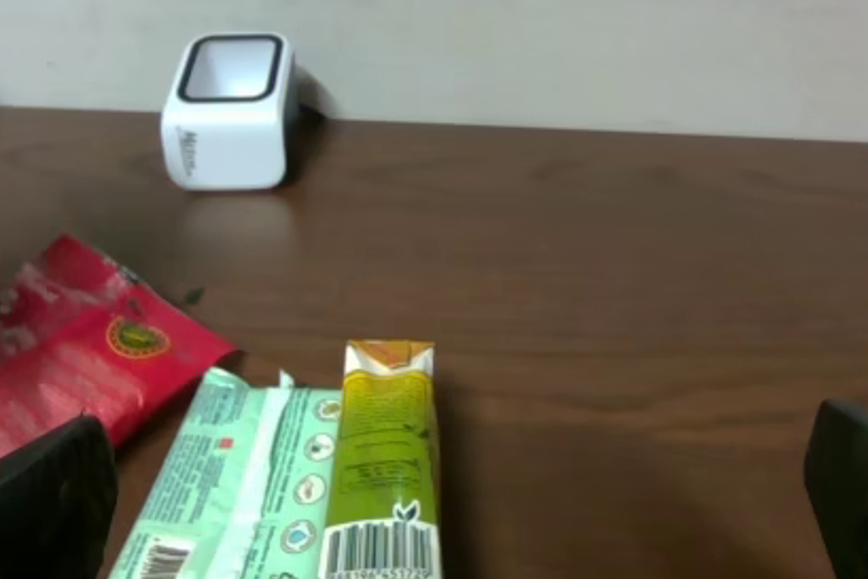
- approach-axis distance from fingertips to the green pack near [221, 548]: 99 mm
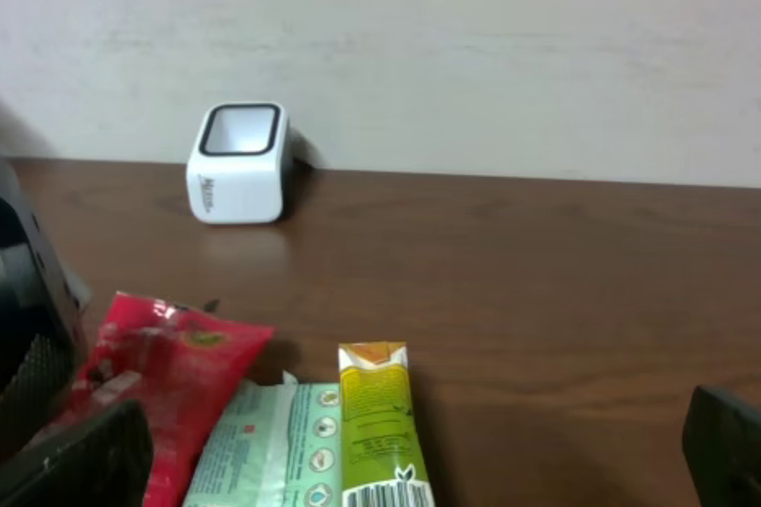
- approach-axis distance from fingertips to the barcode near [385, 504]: 70 mm
